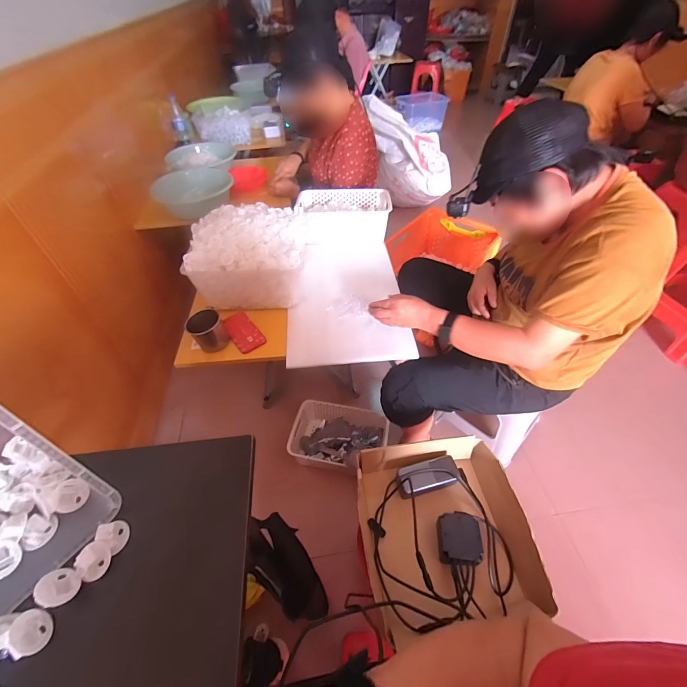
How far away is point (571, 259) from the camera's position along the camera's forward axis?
624mm

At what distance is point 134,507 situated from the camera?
1.202 feet

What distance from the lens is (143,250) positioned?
128.5 centimetres

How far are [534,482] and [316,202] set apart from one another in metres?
1.173

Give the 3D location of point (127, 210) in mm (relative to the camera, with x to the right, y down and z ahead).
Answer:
(-783, -483, 1241)

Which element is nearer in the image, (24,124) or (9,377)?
(9,377)

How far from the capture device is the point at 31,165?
34.50 inches

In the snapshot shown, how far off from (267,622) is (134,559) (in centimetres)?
65.1

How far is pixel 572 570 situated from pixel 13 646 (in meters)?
1.189

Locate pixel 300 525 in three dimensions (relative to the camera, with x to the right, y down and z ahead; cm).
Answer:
(-12.7, 54.2, 101.5)

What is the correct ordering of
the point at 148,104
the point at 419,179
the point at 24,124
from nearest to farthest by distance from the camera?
1. the point at 24,124
2. the point at 148,104
3. the point at 419,179

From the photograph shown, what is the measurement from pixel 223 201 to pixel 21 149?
22.97 inches

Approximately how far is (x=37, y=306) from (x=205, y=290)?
38.3cm

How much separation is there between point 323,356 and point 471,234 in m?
1.217

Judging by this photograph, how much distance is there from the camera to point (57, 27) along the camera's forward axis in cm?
153.6

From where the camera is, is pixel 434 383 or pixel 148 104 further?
pixel 148 104

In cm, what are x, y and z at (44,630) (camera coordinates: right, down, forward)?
(-26.0, 24.9, 29.7)

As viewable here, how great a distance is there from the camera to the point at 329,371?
4.073ft

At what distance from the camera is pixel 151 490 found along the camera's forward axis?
1.238 ft

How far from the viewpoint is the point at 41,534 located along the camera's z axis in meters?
0.340

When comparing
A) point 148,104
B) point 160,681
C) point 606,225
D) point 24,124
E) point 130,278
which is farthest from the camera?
point 148,104

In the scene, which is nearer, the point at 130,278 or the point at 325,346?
the point at 325,346

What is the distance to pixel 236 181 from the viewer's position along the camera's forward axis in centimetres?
147.7
